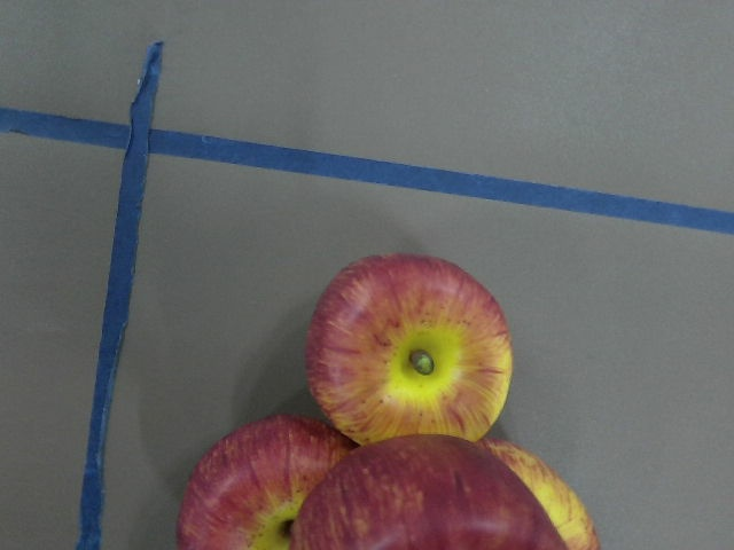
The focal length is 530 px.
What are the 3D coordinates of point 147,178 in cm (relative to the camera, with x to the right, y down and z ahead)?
(-8.7, -3.9, 21.0)

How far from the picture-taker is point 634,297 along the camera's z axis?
227 mm

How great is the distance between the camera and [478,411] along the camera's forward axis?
16.3 cm

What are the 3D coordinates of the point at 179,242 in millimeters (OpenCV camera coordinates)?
(-75, -14, 212)

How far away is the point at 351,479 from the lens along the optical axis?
0.449 feet

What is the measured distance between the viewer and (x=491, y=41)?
223 millimetres

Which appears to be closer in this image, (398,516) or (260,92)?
(398,516)

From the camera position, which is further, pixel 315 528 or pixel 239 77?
pixel 239 77

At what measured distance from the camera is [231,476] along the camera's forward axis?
164mm

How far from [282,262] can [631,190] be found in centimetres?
15.1

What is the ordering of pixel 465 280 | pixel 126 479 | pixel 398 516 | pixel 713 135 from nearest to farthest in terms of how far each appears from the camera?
pixel 398 516, pixel 465 280, pixel 126 479, pixel 713 135

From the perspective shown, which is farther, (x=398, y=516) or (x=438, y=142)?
(x=438, y=142)

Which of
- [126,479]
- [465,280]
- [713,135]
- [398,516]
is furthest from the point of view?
[713,135]

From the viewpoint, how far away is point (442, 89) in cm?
22.1

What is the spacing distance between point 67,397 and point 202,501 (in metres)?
0.084

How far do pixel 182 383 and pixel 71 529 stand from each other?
73mm

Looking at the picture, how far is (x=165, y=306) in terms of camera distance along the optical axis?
8.34 inches

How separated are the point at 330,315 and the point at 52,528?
15.2 centimetres

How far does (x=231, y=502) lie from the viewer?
0.162m

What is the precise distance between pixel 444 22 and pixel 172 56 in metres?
0.111

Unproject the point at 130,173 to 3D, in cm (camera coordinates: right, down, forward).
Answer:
(-9.3, -4.1, 20.9)

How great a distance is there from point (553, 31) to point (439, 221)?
0.095 meters

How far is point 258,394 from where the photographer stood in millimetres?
214
